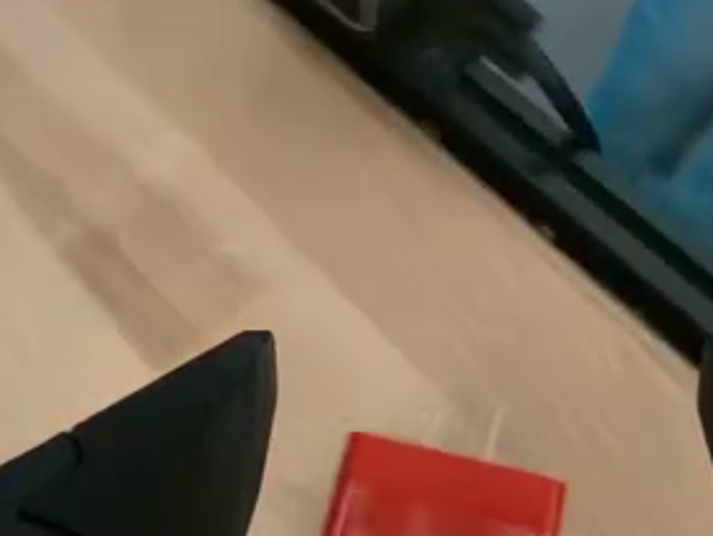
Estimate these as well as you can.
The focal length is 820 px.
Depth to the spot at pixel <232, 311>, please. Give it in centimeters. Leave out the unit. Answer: 21.4
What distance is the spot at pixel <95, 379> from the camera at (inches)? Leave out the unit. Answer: 8.2
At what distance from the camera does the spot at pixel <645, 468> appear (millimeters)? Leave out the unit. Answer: 192
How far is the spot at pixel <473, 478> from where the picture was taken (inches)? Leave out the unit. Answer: 6.5
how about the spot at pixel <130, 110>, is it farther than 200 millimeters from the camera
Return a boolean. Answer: True
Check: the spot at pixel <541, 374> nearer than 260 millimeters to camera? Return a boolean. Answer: True
